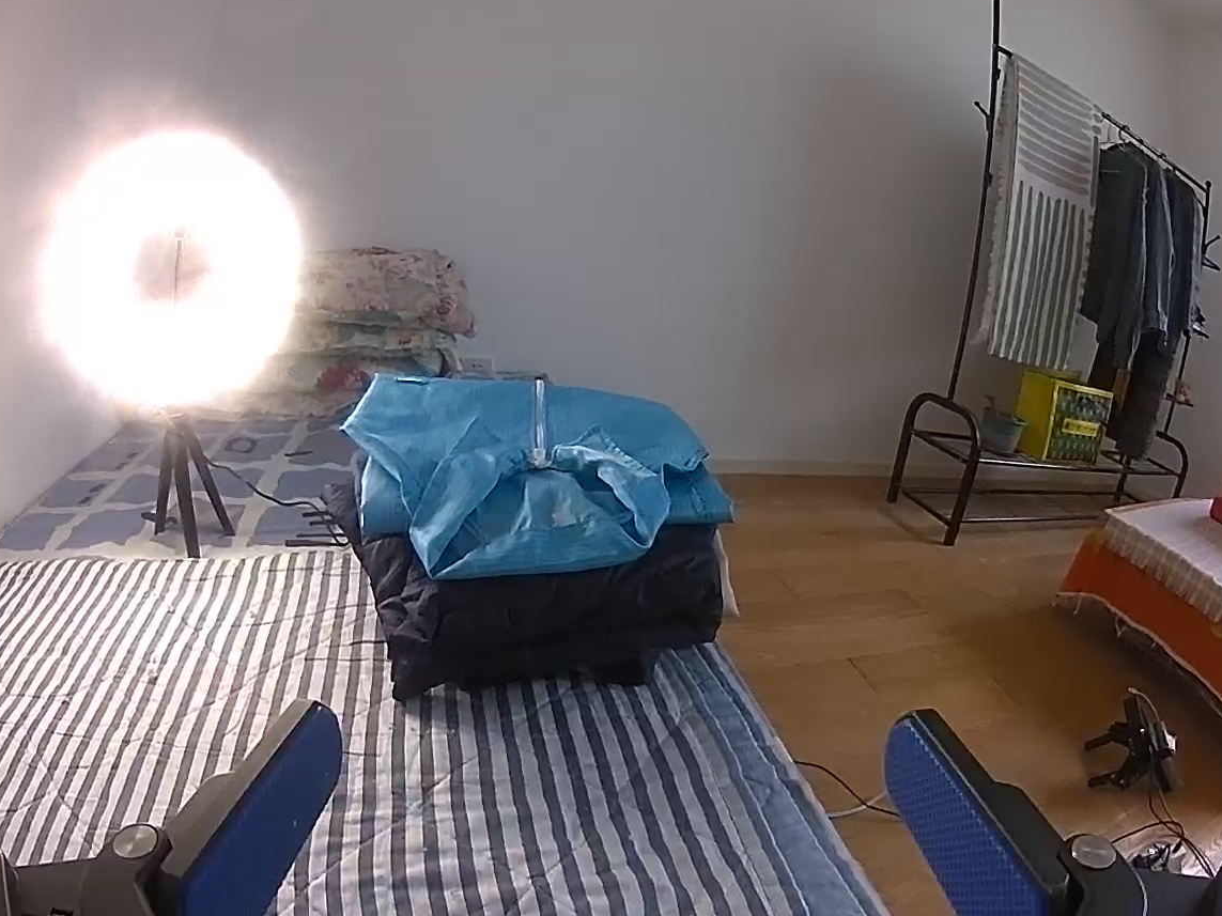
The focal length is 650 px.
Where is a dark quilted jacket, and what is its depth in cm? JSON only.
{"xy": [561, 616], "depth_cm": 51.7}
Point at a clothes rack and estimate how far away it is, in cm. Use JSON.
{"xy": [981, 216], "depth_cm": 152.1}
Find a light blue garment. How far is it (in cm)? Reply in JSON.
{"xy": [540, 477], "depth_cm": 56.0}
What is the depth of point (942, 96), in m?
1.603
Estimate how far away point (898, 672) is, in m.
1.157
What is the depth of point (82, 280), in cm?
58.1
